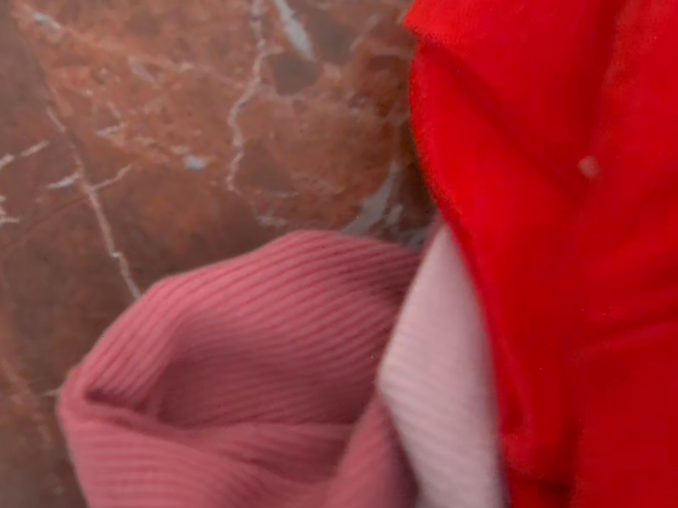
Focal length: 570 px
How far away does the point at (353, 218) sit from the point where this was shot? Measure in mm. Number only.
116

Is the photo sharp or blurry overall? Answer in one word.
Blurry

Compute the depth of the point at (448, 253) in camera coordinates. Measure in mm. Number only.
97

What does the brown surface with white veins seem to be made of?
Marble or similar stone

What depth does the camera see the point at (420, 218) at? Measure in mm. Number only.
122

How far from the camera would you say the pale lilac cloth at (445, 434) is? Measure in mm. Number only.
84

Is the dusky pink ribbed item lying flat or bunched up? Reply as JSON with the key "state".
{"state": "bunched up"}

